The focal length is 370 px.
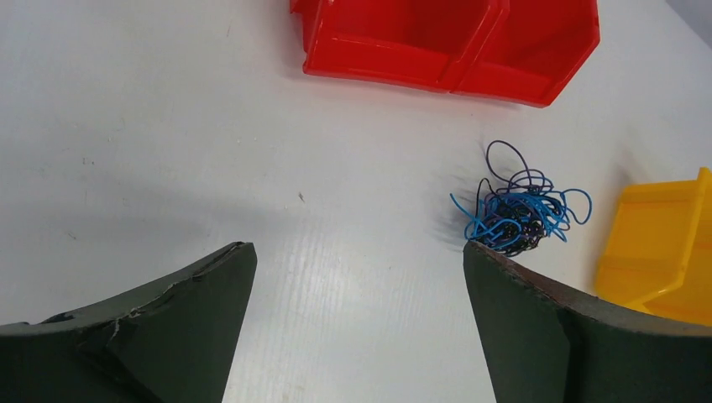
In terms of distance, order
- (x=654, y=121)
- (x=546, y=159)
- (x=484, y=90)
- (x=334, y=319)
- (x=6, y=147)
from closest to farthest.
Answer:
(x=6, y=147)
(x=334, y=319)
(x=484, y=90)
(x=546, y=159)
(x=654, y=121)

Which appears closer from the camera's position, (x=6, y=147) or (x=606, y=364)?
(x=606, y=364)

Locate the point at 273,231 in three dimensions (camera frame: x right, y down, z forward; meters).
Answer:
(-0.058, 0.017, 0.241)

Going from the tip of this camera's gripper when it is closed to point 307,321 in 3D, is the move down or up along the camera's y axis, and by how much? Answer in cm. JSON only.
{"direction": "down", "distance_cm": 6.1}

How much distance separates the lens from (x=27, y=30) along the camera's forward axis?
0.187 metres

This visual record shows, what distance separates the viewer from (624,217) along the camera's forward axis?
0.423m

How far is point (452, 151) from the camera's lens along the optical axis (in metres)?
0.317

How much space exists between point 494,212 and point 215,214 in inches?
8.86

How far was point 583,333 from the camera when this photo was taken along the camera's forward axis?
0.069m

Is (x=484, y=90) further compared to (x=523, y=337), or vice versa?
(x=484, y=90)

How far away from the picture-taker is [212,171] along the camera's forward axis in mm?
225

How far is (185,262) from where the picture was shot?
0.216m

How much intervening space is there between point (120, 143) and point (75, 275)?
0.075m

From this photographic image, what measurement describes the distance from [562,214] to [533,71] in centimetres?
13.4

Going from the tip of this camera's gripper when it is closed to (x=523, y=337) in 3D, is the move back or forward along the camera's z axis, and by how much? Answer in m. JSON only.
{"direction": "back", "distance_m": 0.055}

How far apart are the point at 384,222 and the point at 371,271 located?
1.53 inches

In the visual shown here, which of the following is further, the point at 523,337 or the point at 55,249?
the point at 55,249

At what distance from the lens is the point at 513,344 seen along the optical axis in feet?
0.330

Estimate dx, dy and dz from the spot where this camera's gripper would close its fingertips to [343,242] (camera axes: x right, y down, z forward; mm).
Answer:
(-11, 8, 115)

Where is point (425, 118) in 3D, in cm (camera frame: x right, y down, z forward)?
(5.4, -7.2, 30.5)

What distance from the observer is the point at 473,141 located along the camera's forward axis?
1.082 ft

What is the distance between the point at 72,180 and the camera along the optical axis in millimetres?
192

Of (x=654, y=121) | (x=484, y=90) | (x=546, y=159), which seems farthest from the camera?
(x=654, y=121)

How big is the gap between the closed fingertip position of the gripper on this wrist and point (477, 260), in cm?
4.7

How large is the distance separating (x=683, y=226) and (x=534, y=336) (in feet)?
1.292

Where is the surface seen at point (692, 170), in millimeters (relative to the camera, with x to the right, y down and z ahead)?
(498, -51, 541)
